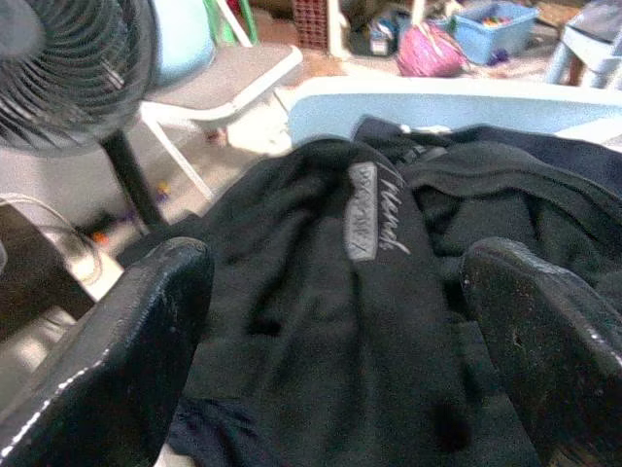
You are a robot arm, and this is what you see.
(1) Need the closer of the spot at (445, 309) and the spot at (491, 200) to the camera.
Solution: the spot at (445, 309)
(2) Which is the closer of the two, the grey label at (374, 208) or the spot at (371, 357)?
Solution: the spot at (371, 357)
(3) How far does the spot at (276, 435) lie from the point of view of this shot? Report lengths in centimetres.
Solution: 15.3 centimetres
(4) In the actual world, the spot at (276, 435) is how far from the grey label at (374, 208)? Report lengths in centimetres.
Solution: 12.0 centimetres
(5) The spot at (377, 163) is it farther from camera than the spot at (114, 246)?
Solution: no
